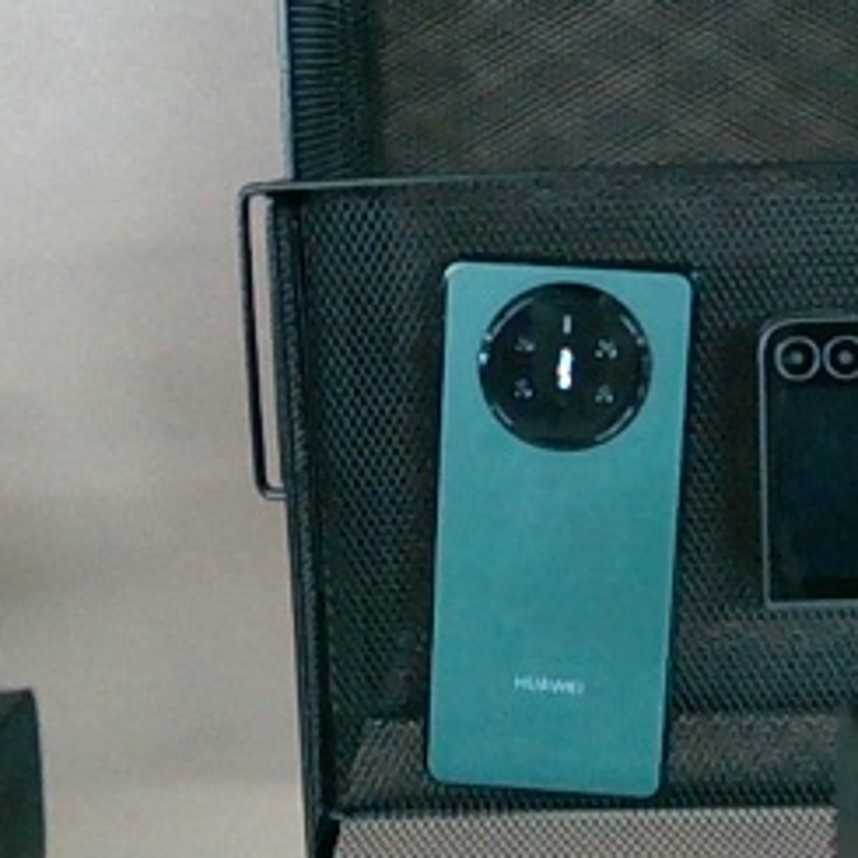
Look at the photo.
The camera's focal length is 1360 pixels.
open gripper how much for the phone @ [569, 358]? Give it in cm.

6.6

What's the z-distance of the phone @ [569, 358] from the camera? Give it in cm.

37.8

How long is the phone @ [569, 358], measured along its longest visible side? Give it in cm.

15.3

